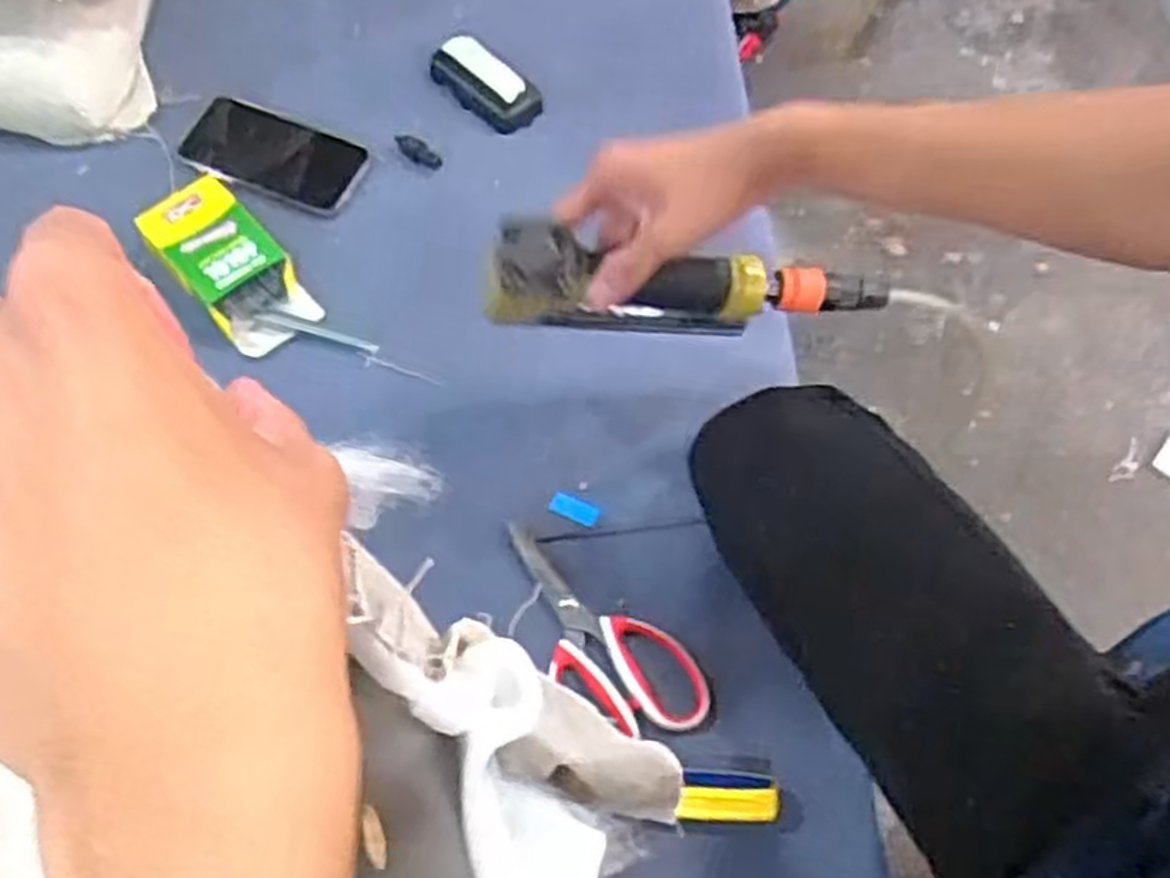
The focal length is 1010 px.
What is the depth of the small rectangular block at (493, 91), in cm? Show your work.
Endpoints: (436, 48), (534, 122)
Physical span ≈ 10.9 cm
Span in pixels = √((534 - 436)² + (122 - 48)²) = 123 px
Depth = focal length · physical span / span in pixels = 1010 · 10.9 / 123 = 89.5 cm
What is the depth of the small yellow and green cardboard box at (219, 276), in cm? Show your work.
Endpoints: (168, 193), (295, 338)
Physical span ≈ 15.8 cm
Span in pixels = √((295 - 168)² + (338 - 193)²) = 193 px
Depth = focal length · physical span / span in pixels = 1010 · 15.8 / 193 = 82.7 cm
